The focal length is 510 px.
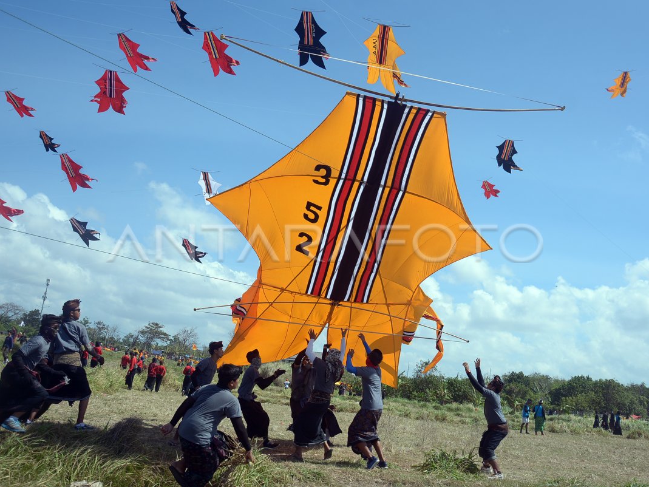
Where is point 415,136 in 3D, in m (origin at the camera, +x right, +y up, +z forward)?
(1.72, 2.02, 9.60)

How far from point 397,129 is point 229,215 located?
3705mm

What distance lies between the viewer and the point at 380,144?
31.7ft

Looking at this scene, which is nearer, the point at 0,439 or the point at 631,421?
the point at 0,439

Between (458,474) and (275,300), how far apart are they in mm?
5357

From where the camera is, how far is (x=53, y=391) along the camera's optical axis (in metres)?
7.06

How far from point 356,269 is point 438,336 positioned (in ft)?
8.00

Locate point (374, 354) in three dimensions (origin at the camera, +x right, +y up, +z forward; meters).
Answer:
(0.78, -1.72, 7.94)

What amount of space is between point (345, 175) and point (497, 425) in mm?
5159

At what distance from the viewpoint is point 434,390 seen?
38.5 meters

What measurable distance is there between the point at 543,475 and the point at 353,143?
22.8ft

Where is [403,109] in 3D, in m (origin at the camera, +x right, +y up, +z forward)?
(1.44, 2.43, 9.26)

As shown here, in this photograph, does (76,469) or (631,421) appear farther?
(631,421)

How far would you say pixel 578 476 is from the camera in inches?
360

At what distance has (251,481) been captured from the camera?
5.69 meters

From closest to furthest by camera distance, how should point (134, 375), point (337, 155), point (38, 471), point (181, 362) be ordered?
point (38, 471) < point (337, 155) < point (134, 375) < point (181, 362)

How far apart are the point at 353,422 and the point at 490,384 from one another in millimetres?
2428

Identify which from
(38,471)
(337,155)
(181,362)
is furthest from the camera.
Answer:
(181,362)

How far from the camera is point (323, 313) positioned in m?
12.2

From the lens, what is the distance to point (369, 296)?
37.3 ft

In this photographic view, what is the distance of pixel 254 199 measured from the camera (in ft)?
33.3

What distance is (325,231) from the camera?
34.6ft

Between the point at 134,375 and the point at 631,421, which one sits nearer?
the point at 134,375
